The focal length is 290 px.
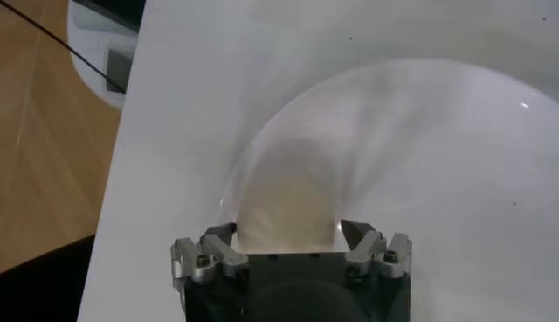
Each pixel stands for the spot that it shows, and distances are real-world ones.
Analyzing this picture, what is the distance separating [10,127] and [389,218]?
1.57 meters

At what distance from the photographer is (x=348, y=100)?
23.4cm

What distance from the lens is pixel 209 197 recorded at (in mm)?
268

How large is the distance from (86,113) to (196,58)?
112.4 cm

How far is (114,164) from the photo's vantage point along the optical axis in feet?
0.92

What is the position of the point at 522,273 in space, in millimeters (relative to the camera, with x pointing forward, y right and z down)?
(228, 193, 86)

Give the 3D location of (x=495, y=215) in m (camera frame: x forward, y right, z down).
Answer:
(0.231, 0.174, 0.040)

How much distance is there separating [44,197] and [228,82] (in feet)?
4.32

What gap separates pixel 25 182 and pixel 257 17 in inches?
55.69

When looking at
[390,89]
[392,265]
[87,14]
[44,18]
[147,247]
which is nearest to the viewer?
[392,265]

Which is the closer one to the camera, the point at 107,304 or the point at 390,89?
the point at 390,89

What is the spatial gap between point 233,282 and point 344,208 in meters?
0.13

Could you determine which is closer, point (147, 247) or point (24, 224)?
point (147, 247)

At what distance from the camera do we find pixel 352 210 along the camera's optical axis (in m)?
0.25

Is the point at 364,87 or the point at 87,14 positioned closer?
the point at 364,87

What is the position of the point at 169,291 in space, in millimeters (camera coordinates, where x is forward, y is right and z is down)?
(270, -106, 119)

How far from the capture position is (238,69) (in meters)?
0.27

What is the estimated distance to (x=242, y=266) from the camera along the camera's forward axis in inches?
5.75

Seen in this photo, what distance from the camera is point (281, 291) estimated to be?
0.13 m

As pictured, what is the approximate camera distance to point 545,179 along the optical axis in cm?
22.2

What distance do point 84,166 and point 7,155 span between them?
0.37 meters

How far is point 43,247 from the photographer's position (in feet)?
3.87

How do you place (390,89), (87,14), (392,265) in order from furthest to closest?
(87,14), (390,89), (392,265)
